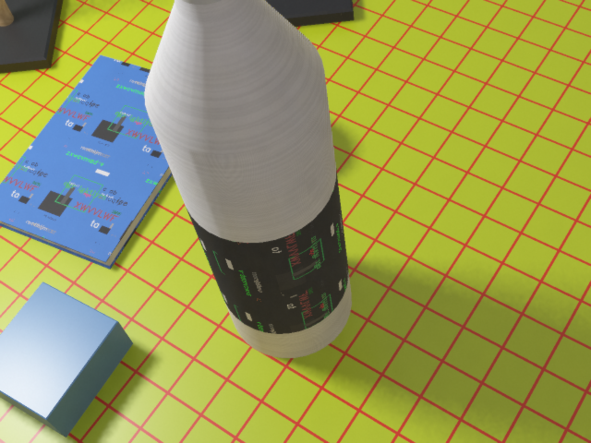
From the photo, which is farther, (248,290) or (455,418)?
(455,418)

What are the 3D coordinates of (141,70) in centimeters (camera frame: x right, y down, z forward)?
(-13.5, -13.3, 71.1)

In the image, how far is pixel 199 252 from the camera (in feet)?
2.019

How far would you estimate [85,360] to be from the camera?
0.535 m

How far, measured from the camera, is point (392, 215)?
2.012 feet

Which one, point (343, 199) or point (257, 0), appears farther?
point (343, 199)

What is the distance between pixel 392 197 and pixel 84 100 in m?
0.283

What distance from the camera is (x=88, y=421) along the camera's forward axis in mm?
552

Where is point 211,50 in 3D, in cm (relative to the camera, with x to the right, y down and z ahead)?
(-3.6, -7.3, 34.2)

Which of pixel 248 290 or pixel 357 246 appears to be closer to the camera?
pixel 248 290

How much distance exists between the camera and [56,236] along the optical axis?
0.624 m

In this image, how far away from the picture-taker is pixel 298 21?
72.7 centimetres

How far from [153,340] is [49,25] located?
343 mm

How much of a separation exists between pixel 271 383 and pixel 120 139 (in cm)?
25.0

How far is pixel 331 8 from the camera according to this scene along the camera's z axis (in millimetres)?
721

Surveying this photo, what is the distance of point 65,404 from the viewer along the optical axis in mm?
529

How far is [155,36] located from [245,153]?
1.384 feet
